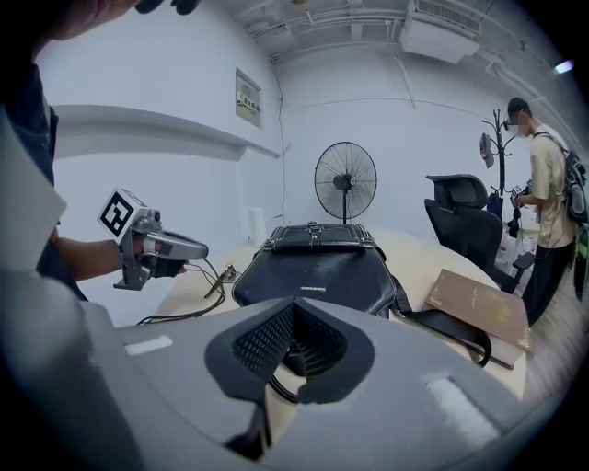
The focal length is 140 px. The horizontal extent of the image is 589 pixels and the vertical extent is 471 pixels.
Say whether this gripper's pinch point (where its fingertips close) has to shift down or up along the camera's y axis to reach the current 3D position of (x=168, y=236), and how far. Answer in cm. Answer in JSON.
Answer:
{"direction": "up", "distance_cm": 4.3}

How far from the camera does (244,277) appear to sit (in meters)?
0.21

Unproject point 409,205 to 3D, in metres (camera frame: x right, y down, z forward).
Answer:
(1.320, -0.286, 1.318)

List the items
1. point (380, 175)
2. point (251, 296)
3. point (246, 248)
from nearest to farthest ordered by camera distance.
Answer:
point (251, 296) → point (246, 248) → point (380, 175)

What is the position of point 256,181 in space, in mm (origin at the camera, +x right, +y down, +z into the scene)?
(-390, -494, 1338)

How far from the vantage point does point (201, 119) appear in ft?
2.00

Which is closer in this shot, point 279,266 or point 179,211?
point 279,266

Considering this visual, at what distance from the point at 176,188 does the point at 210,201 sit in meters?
0.27

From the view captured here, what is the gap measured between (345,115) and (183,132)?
1.68m

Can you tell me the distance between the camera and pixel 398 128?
117.8 centimetres

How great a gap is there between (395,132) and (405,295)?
73.31 inches

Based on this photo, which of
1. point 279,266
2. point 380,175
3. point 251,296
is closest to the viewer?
point 251,296

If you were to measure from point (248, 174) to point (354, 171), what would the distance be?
3.472 feet

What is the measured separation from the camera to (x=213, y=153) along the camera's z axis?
877mm

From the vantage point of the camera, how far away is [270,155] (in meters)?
1.49

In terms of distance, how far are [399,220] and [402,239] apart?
1158 mm

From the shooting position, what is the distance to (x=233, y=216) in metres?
1.12

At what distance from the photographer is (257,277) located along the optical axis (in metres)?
0.21

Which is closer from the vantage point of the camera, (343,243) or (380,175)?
(343,243)

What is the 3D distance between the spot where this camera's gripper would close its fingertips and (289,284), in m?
0.10

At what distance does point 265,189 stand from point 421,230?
188.3cm

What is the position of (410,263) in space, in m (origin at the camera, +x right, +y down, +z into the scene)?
(0.361, 0.103, 0.354)

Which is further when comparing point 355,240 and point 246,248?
point 246,248

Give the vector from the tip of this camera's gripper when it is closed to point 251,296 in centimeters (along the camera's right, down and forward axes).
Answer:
(-5.3, 4.0, 7.3)

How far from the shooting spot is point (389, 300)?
151 millimetres

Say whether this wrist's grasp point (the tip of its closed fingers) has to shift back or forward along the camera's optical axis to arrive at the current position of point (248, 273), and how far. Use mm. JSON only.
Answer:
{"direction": "forward", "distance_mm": 113}

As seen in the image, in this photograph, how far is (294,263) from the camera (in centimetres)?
25.8
